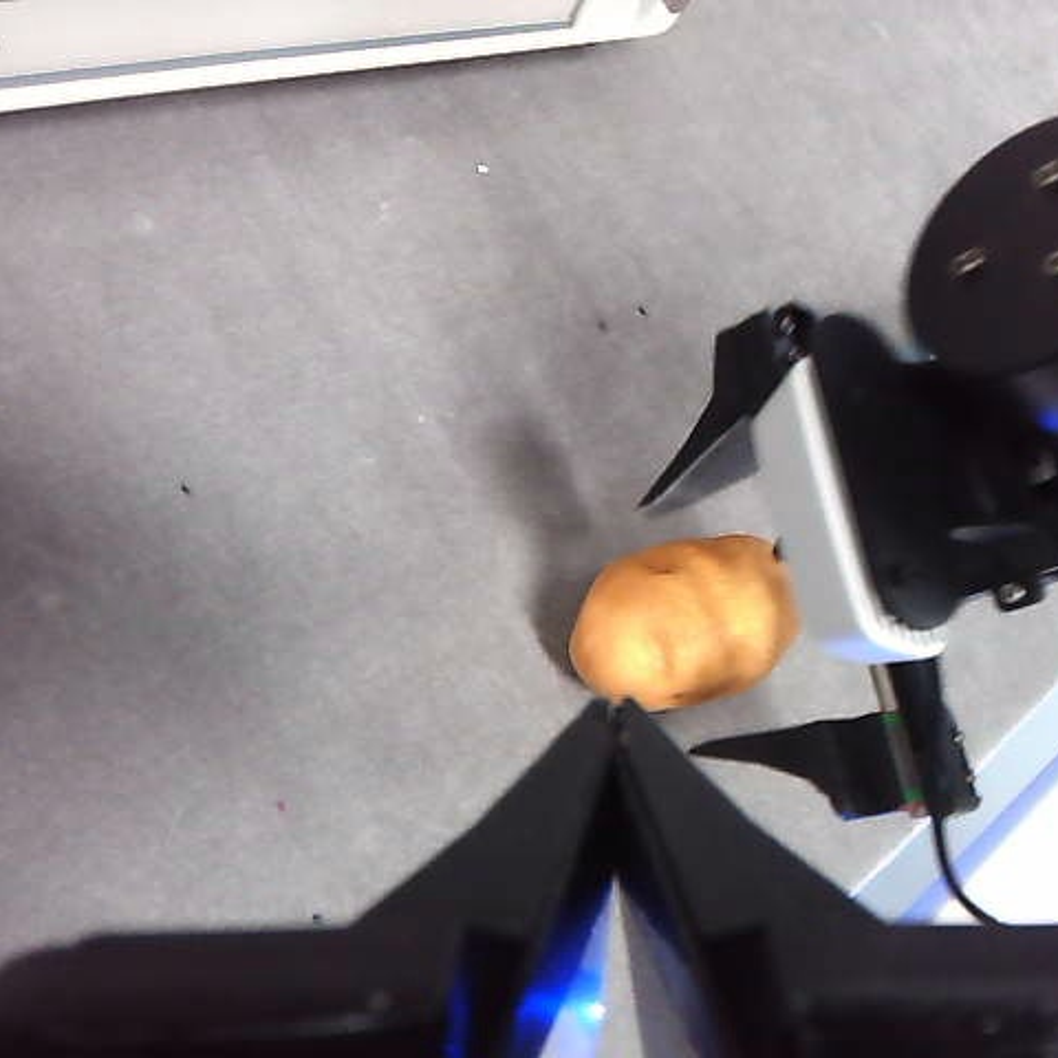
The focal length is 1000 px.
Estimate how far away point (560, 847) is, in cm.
9.1
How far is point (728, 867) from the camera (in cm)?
8.6
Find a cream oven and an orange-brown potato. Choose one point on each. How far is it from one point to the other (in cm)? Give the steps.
Cream oven: at (223, 47), depth ≈ 36.1 cm
Orange-brown potato: at (684, 620), depth ≈ 34.4 cm
Gap in the image plane ≈ 26.2 cm
Depth gap = 36.1 − 34.4 = 1.7 cm
Total distance = √(gap in the image plane² + depth gap²) = √(26.2² + 1.7²) = 26.3 cm
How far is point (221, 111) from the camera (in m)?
0.400
